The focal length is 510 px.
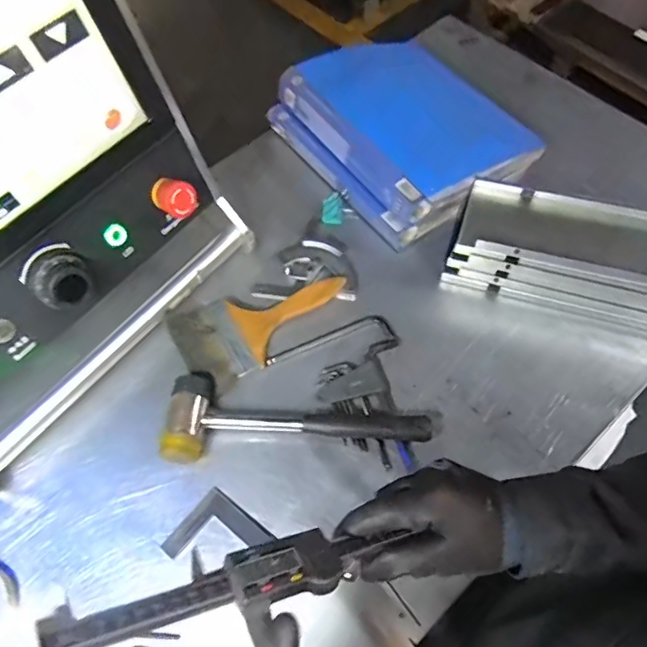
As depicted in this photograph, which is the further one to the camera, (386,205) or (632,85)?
(632,85)

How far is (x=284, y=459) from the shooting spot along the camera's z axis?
0.58 m

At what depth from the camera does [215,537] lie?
0.53 m

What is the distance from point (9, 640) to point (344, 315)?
19.73 inches

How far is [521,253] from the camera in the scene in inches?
23.80

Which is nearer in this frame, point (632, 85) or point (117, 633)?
point (117, 633)

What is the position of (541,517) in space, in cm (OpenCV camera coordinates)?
(15.7, 13.9, 35.2)

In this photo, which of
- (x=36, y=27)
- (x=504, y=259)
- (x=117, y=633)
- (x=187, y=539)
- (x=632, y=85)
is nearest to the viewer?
(x=117, y=633)

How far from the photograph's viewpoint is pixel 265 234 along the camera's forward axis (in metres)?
0.74

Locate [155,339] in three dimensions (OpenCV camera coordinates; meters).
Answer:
(-0.213, 0.022, 0.658)

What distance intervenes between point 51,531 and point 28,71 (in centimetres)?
45.4

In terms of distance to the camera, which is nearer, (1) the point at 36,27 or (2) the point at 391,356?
(1) the point at 36,27

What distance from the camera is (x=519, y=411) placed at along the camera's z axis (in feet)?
1.95

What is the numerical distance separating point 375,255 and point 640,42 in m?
2.19

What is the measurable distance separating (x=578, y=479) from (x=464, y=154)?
0.58m

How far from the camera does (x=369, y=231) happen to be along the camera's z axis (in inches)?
29.16

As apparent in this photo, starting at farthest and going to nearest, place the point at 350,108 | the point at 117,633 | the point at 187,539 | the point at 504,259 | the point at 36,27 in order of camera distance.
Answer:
the point at 350,108 → the point at 504,259 → the point at 187,539 → the point at 36,27 → the point at 117,633

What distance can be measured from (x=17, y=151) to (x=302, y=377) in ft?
1.19

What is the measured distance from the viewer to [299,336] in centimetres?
65.8

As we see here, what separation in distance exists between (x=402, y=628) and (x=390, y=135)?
0.70m

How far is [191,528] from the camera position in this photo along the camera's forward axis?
1.765ft

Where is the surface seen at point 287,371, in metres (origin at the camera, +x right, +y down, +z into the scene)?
(-0.043, 0.061, 0.630)

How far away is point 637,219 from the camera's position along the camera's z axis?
64.1 centimetres
